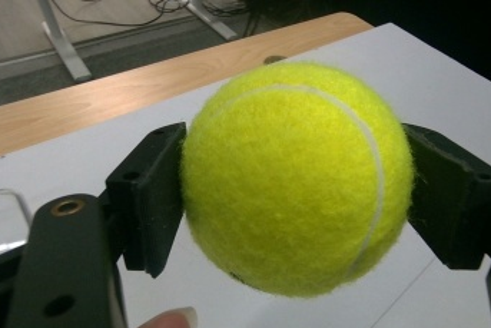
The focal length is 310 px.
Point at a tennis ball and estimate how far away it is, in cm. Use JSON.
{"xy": [297, 172], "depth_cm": 7.4}
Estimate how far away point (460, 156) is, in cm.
8.2
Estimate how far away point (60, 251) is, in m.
0.06
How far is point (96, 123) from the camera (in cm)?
31.5
